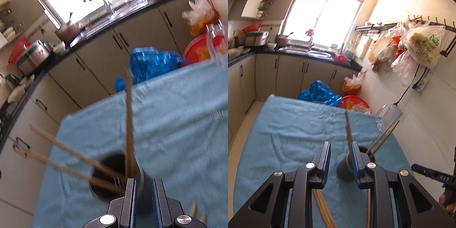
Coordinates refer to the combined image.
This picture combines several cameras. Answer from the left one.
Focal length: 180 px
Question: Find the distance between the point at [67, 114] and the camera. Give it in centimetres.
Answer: Depth: 167.6cm.

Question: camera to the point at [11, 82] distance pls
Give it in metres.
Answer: Somewhere near 1.663m.

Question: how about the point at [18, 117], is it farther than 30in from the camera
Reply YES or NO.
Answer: YES.

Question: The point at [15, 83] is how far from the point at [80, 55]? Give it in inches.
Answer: It's about 30.9in.

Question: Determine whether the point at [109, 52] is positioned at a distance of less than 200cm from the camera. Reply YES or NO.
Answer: YES.

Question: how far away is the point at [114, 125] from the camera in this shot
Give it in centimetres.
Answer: Somewhere near 49.1cm.

